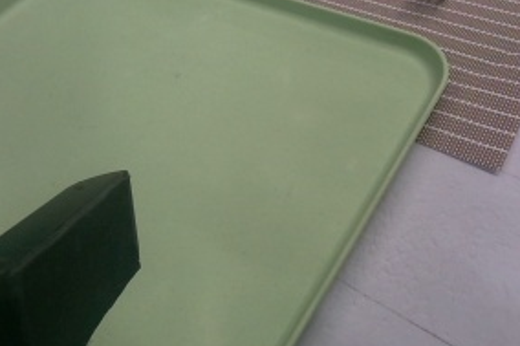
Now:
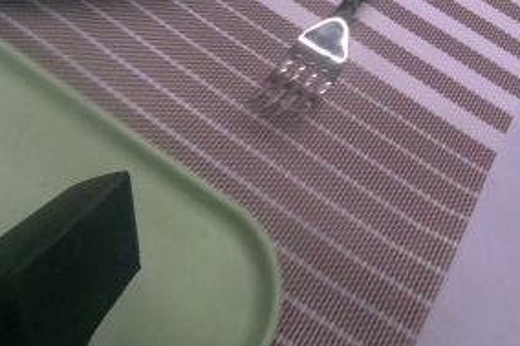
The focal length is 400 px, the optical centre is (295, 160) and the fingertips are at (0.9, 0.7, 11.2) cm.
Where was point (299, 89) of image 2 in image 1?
out of view
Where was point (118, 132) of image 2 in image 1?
[334, 18]
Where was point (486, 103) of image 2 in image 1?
out of view
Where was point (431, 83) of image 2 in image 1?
out of view
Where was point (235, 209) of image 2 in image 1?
[411, 39]
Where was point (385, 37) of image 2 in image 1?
out of view
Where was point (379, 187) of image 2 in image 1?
[491, 29]
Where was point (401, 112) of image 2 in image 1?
out of view
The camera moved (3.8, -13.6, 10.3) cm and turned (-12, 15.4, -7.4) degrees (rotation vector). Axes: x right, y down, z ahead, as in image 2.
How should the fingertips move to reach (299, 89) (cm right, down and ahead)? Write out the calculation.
Match in image 1: out of view, so can't triangulate
Depth ≈ 16.7 cm
Right of the camera = (x - centre x) · depth / focal length = (299 - 295) · 16.7 / 400 = 0.2 cm
Down from the camera = (y - centre y) · depth / focal length = (89 - 160) · 16.7 / 400 = -3.0 cm
Offset = (right, down, depth) - fingertips = (0.2, -3.0, 16.7) - (0.9, 0.7, 11.2) = (-0.7, -3.7, 5.5) cm
Is that point where the fingertips would close? no
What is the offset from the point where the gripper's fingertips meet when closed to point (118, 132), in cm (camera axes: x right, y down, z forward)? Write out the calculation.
Match in image 1: (334, 18)
Lens distortion: small
With the camera's turn undone = (334, 18) rotated by (12, -15.4, 7.4) degrees = (250, -87)
Shift in y = -87 - 132 = -219 px
Pixels from centre = -87 - 160 = -247 px
Depth = (focal length · move down - pixels from centre · move ahead) / shift = (400 · (-13.6) - (-247) · 10.3) / (-219) = (-5440 - (-2544.1)) / (-219) = -2895.9 / (-219) = 13.2 cm
Right of the camera = (x - centre x) · depth / focal length = (118 - 295) · 13.2 / 400 = -5.8 cm
Down from the camera = (y - centre y) · depth / focal length = (132 - 160) · 13.2 / 400 = -0.9 cm
Offset = (right, down, depth) - fingertips = (-5.8, -0.9, 13.2) - (0.9, 0.7, 11.2) = (-6.7, -1.6, 2.0) cm
Is that point where the fingertips would close? no
